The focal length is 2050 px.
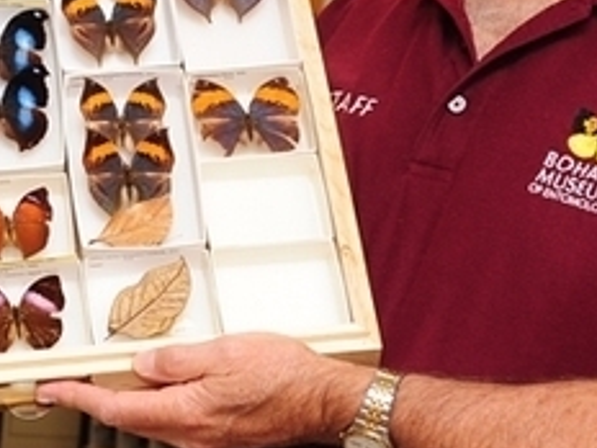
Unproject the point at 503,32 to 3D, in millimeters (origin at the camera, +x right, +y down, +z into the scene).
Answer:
(205, -193, 2070)

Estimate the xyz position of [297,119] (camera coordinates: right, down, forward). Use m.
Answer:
(0.00, -0.11, 2.08)

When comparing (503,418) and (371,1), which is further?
(371,1)

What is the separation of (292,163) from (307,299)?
154 mm

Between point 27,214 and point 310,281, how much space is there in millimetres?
287

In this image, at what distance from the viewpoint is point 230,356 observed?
190cm

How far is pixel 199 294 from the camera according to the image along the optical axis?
2006 mm

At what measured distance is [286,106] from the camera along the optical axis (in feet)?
6.87

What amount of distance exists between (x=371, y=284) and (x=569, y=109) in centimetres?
27

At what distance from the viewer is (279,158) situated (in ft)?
6.81

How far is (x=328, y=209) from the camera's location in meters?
2.03

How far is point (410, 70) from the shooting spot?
213 centimetres

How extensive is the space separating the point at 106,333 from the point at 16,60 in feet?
1.02

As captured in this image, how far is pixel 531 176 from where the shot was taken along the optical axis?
192 cm

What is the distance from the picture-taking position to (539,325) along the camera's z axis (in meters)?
1.90

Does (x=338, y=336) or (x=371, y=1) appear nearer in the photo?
(x=338, y=336)

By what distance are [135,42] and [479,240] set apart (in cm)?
44

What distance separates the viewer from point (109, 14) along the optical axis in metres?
2.12

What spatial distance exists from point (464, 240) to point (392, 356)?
0.46ft

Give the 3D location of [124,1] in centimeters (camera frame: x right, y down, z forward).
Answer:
(-18, -23, 212)
